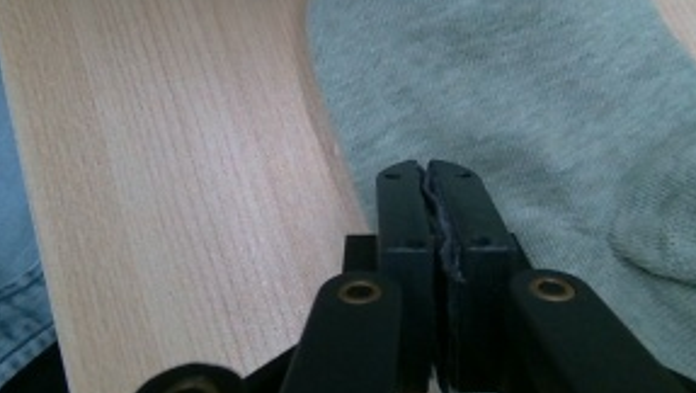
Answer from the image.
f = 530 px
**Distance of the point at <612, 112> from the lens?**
About 10.7 centimetres.

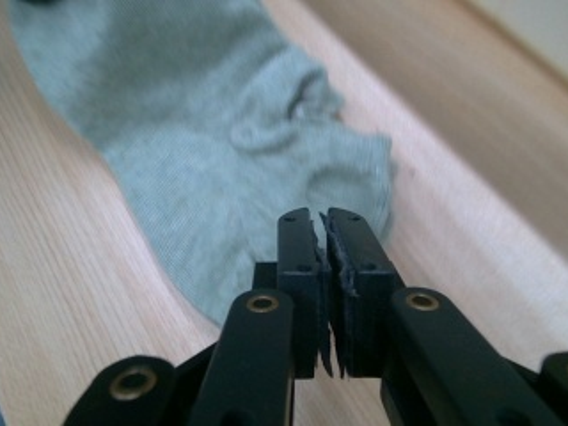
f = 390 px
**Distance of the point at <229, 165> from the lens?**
About 12.5 centimetres.

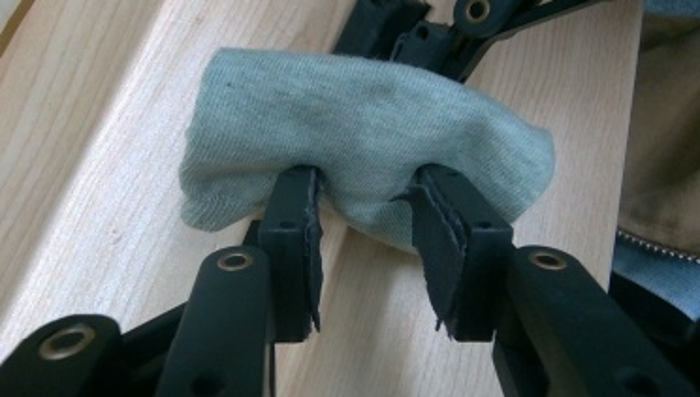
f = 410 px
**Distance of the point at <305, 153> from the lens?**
About 8.4 centimetres.

